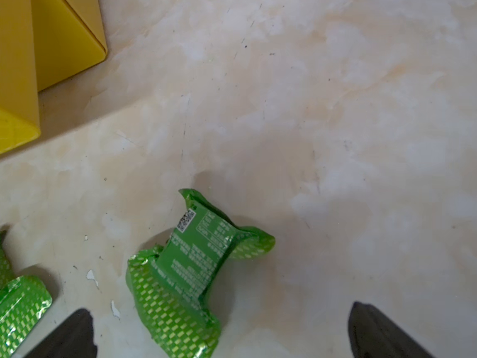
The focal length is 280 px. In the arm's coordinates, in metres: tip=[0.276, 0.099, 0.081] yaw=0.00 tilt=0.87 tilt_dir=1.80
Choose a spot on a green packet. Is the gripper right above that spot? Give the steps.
Green packet: at (171, 273)
Spot straight below the gripper: (257, 305)
Offset right in the image ≈ -0.046 m
Offset up in the image ≈ 0.016 m
Image right, in the arm's axes = (cos(yaw), sin(yaw)) = (cos(0.00), sin(0.00)) = (1.000, 0.000)
Image up, in the arm's axes = (-sin(yaw), cos(yaw)) = (0.000, 1.000)
Move = offset right × image right + offset up × image up = -0.046 × (1.000, 0.000) + 0.016 × (0.000, 1.000) = (-0.046, 0.016) m
Target = tip + move = (0.276, 0.099) + (-0.046, 0.016) = (0.230, 0.115) m
Distance to move = √((-0.046)² + 0.016²) = 0.049 m
Lined up (within 0.02 m)? 0.049 ≥ 0.02, so no
